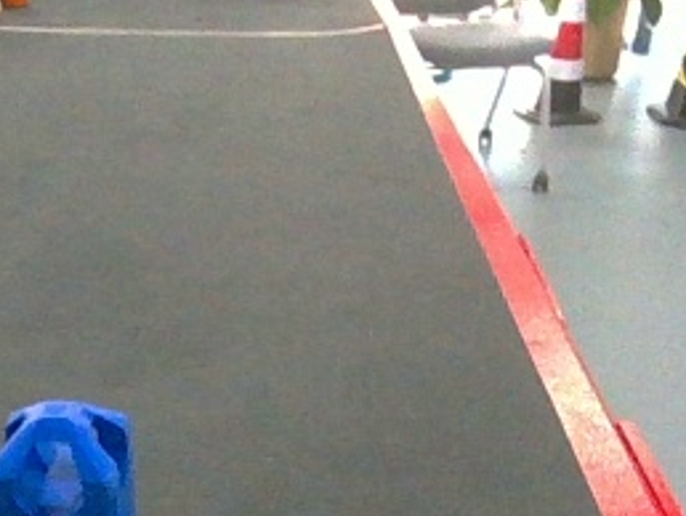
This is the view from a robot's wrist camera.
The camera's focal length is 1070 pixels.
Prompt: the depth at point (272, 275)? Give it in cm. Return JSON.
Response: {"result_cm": 73.7}

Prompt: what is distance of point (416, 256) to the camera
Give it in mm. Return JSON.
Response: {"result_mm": 782}

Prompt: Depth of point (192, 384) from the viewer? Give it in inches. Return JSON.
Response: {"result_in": 23.0}

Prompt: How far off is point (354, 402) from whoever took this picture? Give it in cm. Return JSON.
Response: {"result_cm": 57.6}

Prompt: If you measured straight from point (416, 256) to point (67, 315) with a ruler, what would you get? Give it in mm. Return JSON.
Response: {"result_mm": 258}

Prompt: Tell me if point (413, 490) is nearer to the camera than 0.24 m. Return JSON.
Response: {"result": false}

